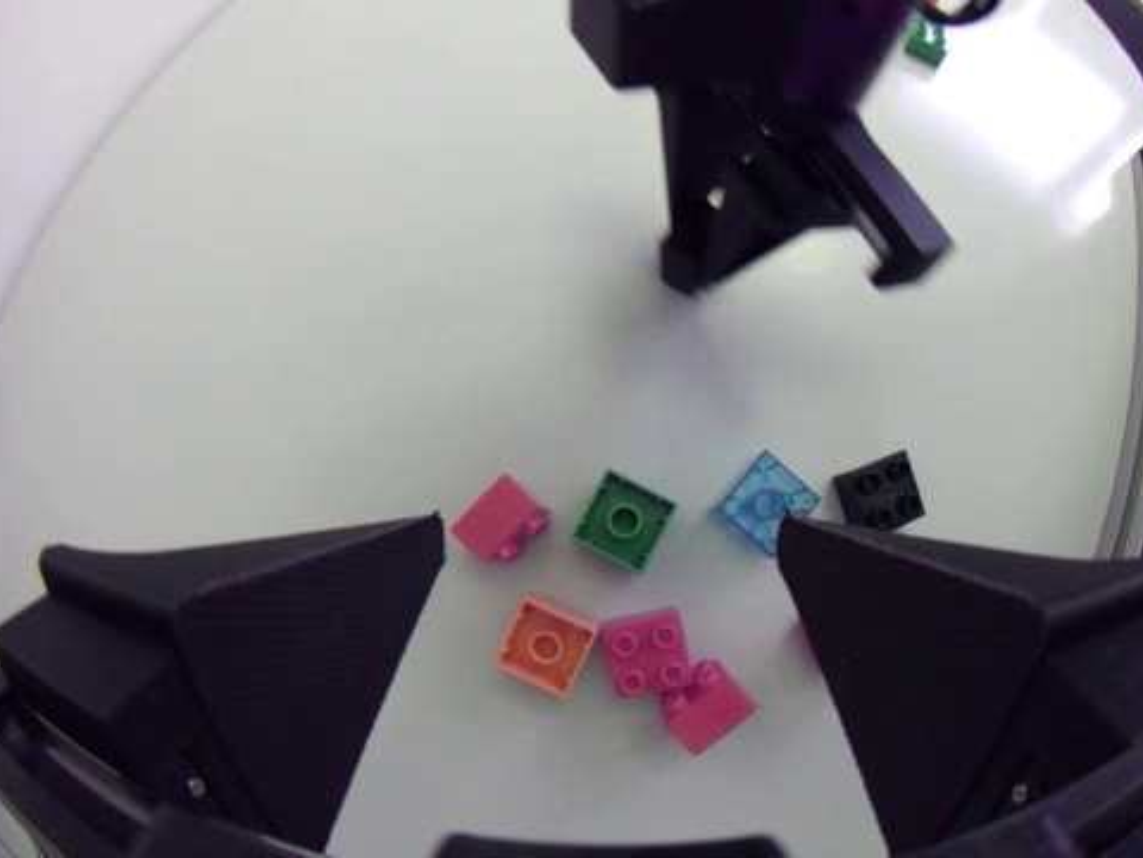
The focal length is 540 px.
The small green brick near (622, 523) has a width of 1.2 inches.
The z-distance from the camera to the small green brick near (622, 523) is 8.3 inches.
